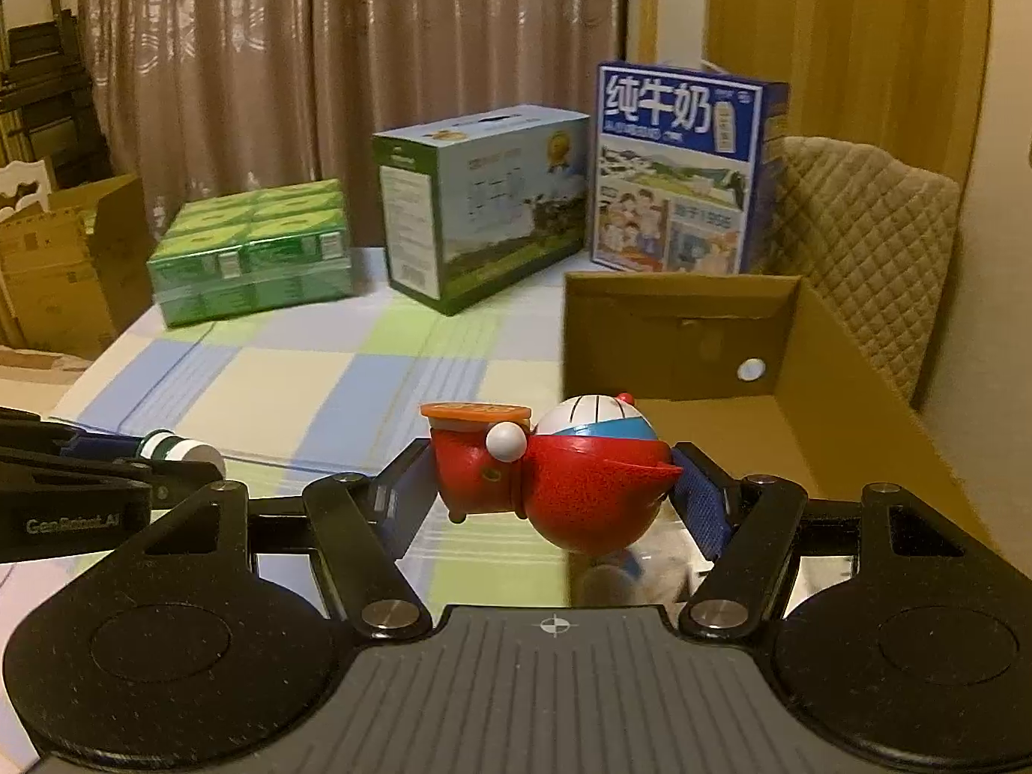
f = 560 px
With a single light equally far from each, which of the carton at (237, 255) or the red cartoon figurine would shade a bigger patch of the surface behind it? the carton
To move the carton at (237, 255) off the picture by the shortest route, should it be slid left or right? left
